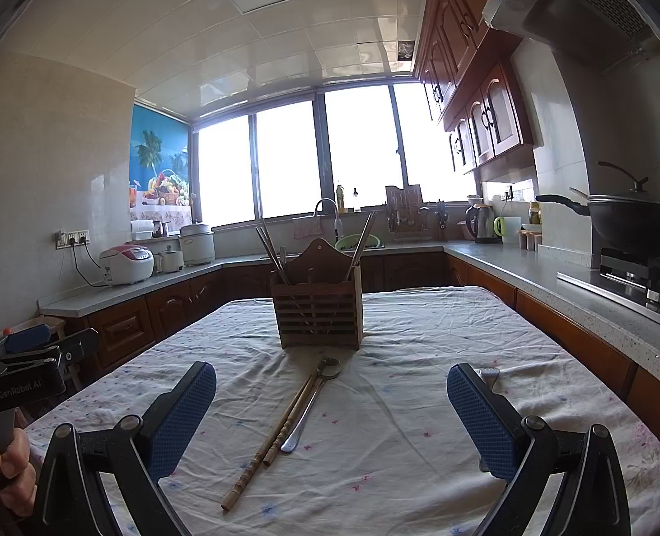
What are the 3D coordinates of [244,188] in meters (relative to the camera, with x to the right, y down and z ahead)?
(-0.819, -0.764, 2.511)

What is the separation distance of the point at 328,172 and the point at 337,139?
0.328 m

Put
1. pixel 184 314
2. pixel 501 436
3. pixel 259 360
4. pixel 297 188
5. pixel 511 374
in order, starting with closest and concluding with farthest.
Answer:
pixel 501 436 → pixel 511 374 → pixel 259 360 → pixel 184 314 → pixel 297 188

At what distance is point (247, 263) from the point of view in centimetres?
176.7

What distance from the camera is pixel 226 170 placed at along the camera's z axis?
2.513 metres

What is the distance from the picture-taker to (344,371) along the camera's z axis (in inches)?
15.00

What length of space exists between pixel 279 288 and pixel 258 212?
2.184m

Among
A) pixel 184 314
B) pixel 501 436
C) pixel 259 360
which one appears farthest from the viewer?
pixel 184 314

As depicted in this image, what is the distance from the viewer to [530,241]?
3.417 feet

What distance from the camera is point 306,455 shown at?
0.219 metres

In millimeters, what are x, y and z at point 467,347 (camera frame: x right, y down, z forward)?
(221, 125, 397)

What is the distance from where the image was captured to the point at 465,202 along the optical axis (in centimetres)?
209.6

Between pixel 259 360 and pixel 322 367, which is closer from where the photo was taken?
pixel 322 367

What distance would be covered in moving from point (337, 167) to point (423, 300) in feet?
6.303

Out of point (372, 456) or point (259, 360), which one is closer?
point (372, 456)

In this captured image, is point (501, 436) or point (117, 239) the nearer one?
point (501, 436)

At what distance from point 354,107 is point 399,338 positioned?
2365 millimetres

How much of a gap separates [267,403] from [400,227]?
1.787 meters

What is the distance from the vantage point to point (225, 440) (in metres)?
0.240

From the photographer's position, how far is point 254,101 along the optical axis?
91.26 inches

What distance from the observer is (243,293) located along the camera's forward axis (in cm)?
180.4

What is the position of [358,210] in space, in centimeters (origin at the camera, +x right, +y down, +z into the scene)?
(22.2, -46.1, 218.2)

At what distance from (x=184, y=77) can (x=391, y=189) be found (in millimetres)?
1903
